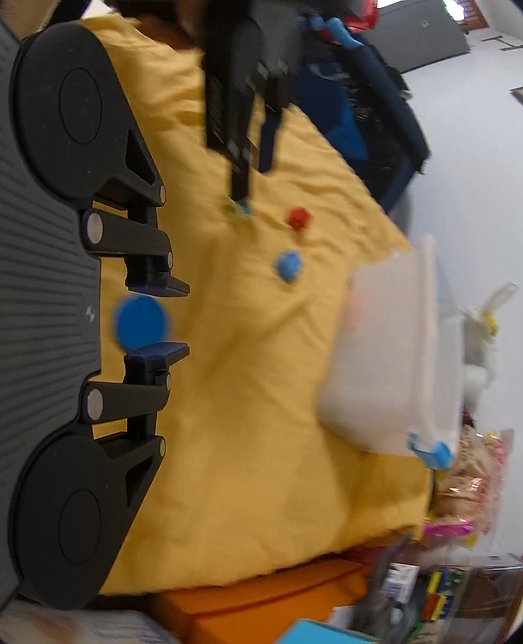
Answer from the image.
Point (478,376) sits 20 inches from the camera.
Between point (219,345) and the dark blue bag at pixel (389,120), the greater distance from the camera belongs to the dark blue bag at pixel (389,120).
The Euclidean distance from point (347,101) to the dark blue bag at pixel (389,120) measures 6 inches.
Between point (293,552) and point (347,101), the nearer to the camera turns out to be point (293,552).
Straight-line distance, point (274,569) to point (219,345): 10 inches.
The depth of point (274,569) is 9 inches.
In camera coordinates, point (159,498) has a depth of 7 inches.
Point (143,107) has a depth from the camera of 8 inches.
